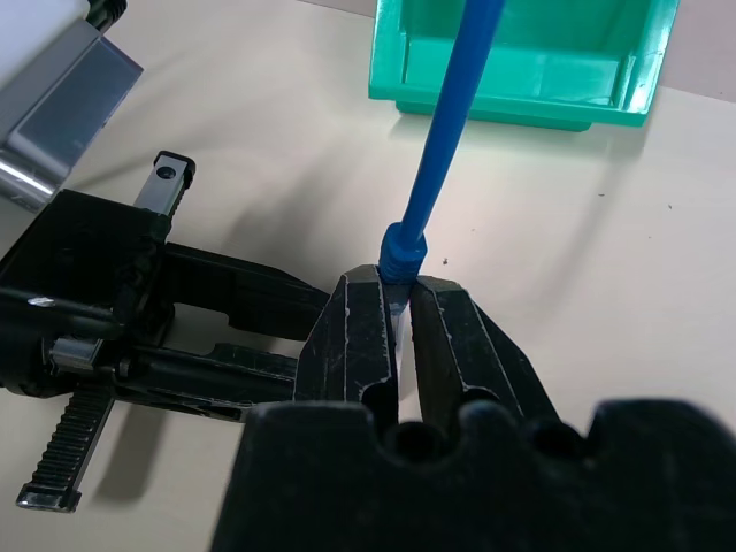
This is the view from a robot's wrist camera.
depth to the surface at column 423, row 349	9.6 cm.
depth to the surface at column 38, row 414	15.4 cm.
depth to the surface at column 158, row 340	15.8 cm.
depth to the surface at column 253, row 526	4.9 cm.
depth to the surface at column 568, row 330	17.0 cm.
